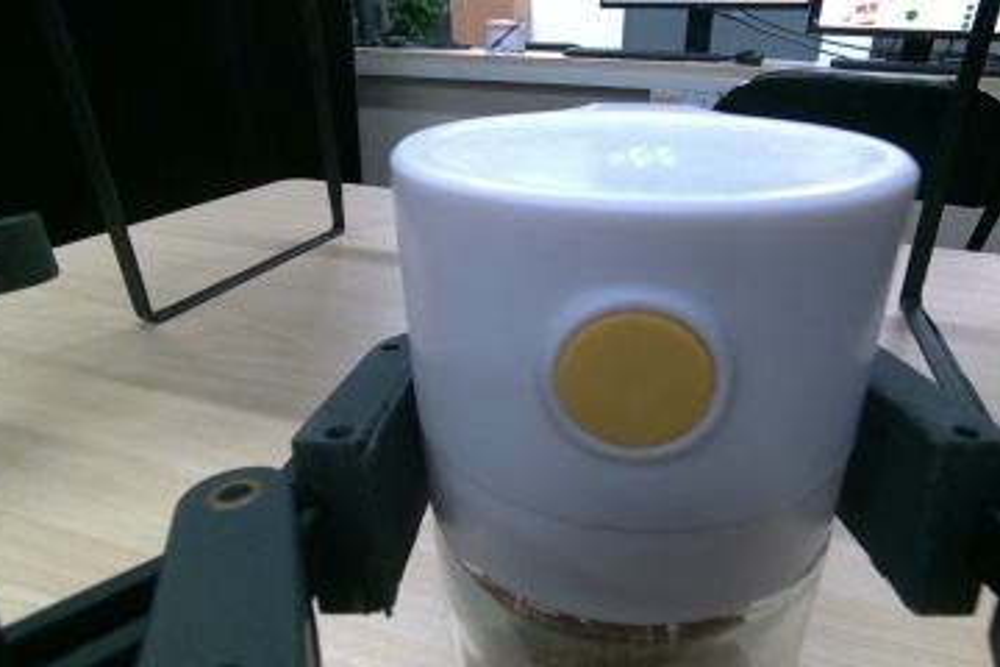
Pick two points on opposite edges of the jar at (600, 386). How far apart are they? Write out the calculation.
Real size ~ 5.2 cm
Edge pixels: (415, 386), (865, 386)
Size in pixels = 865 - 415 = 450 px
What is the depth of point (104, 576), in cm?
19.9
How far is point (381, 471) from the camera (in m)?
0.071
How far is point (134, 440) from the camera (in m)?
0.264
